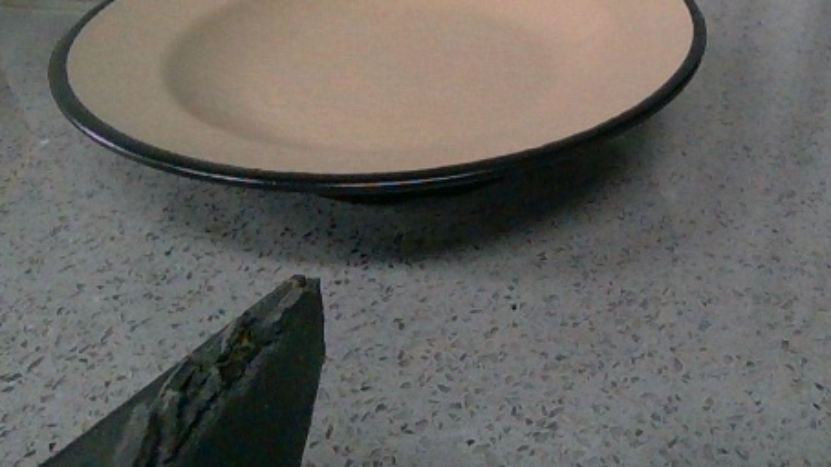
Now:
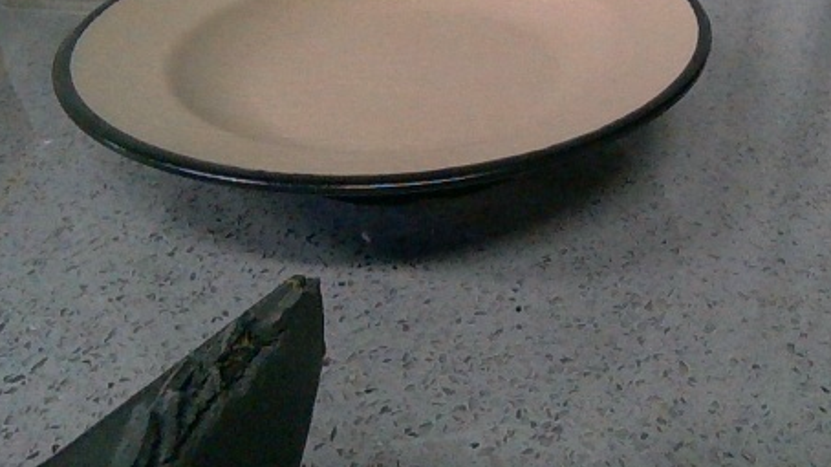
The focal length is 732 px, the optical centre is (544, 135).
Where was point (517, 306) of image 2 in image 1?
[512, 304]
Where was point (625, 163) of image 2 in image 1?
[621, 162]
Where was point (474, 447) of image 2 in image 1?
[470, 444]
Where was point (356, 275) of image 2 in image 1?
[352, 274]
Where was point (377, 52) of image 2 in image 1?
[374, 51]
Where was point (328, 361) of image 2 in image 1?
[325, 359]
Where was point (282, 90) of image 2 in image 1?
[279, 90]
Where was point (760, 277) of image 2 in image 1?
[755, 275]
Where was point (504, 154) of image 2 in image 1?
[499, 153]
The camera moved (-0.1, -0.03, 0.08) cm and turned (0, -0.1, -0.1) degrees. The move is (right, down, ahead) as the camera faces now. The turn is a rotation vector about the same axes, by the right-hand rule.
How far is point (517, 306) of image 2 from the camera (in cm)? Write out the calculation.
Same point in image 1: (512, 304)
Lens distortion: small
With the camera's turn undone = (512, 304) rotated by (0, 0.1, 0.1) degrees = (513, 304)
Disparity in x = 513 - 517 = -4 px, too small to triangulate
Estimated depth: about 20.6 cm
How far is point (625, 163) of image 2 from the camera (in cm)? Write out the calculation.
Same point in image 1: (621, 162)
Lens distortion: small
With the camera's turn undone = (621, 162) rotated by (0, 0.1, 0.1) degrees = (622, 162)
Disparity in x = 622 - 625 = -3 px, too small to triangulate
Estimated depth: about 27.1 cm
